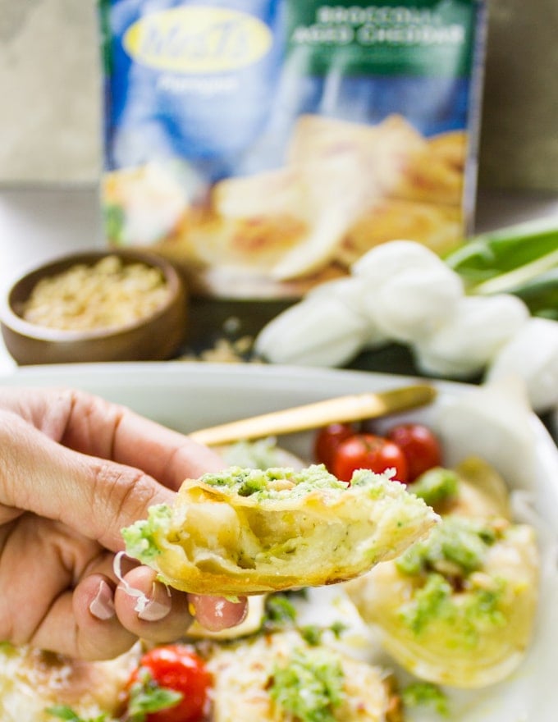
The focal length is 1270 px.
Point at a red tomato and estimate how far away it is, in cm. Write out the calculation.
Position in the image: (368, 457)
Edge pixels: (335, 455), (404, 459)
Size in the image = √((404 - 335)² + (459 - 455)²) = 69 px
Actual size ≈ 2.5 cm
Depth = focal length · actual size / size in the image = 1270 · 2.5 / 69 = 46.0 cm
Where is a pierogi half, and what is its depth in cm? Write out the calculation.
Position in the image: (277, 528)
Edge pixels: (127, 543), (435, 514)
Size in the image = √((435 - 127)² + (543 - 514)²) = 309 px
Actual size ≈ 7.4 cm
Depth = focal length · actual size / size in the image = 1270 · 7.4 / 309 = 30.4 cm
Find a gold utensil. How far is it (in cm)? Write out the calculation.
Position in the image: (317, 413)
Edge pixels: (194, 438), (436, 391)
Size in the image = √((436 - 194)² + (438 - 391)²) = 247 px
Actual size ≈ 9.0 cm
Depth = focal length · actual size / size in the image = 1270 · 9.0 / 247 = 46.3 cm
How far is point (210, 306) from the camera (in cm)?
54.4
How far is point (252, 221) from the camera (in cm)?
53.1
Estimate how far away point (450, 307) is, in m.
0.486
